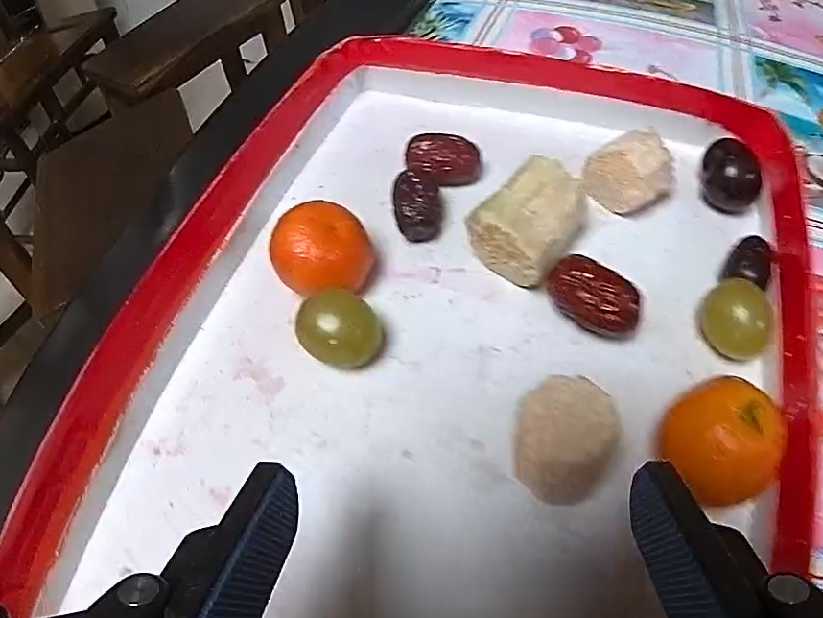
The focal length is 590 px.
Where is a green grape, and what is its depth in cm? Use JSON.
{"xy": [339, 326], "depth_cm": 17.2}
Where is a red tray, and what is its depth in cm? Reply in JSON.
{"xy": [107, 347], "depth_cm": 16.0}
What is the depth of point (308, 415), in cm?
17.6
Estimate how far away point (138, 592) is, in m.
0.070
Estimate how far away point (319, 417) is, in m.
0.175
